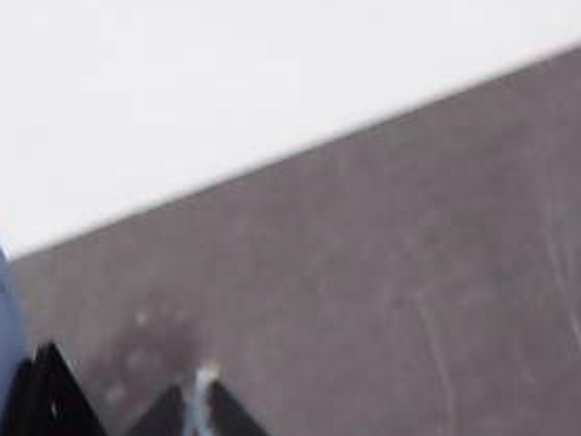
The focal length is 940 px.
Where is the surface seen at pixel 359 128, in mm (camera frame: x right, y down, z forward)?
(58, -75, 802)

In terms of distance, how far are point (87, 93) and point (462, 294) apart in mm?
370

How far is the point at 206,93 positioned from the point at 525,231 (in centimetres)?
30.2

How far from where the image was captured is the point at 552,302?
52.1cm

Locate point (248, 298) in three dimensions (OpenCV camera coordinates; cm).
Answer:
(-2.8, 5.4, 63.3)

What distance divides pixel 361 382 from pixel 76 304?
280mm

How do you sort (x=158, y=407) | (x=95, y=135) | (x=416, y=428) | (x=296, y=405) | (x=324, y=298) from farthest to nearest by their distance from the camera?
(x=95, y=135), (x=324, y=298), (x=296, y=405), (x=416, y=428), (x=158, y=407)

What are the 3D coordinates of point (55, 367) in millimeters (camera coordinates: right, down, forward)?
(-127, 82, 503)

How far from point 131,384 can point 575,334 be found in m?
0.267

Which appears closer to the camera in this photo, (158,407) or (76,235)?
(158,407)

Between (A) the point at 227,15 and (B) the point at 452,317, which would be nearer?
(B) the point at 452,317

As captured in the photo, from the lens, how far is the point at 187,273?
0.692 meters

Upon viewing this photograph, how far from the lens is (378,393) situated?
0.505 metres

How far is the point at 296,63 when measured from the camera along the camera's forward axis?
0.770 meters

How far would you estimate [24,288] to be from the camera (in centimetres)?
76.9

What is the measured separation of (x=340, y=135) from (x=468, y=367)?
340 millimetres

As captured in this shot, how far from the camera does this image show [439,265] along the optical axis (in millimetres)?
588

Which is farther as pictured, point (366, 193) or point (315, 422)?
point (366, 193)

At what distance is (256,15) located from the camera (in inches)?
29.50

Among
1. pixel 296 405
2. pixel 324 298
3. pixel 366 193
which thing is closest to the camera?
pixel 296 405

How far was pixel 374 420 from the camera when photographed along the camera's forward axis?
19.23 inches

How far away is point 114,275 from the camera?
73.1cm

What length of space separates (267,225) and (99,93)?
184mm
